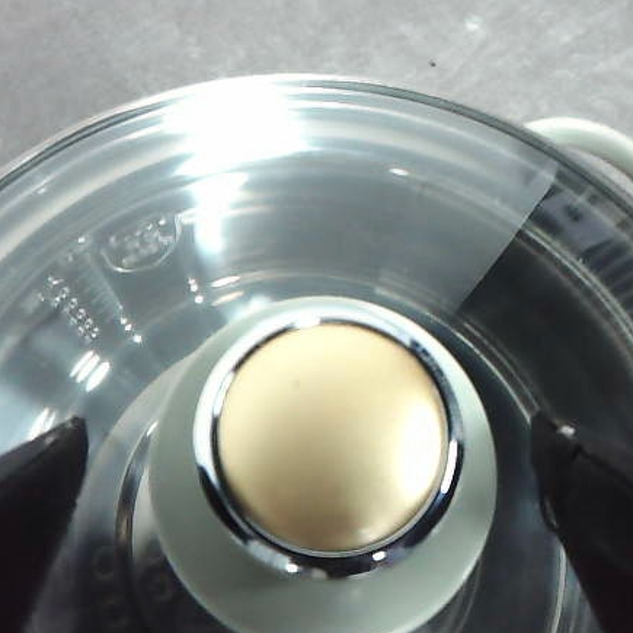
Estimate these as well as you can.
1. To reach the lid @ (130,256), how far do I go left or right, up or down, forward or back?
57 millimeters to the left, 12 millimeters up and 85 millimeters forward.
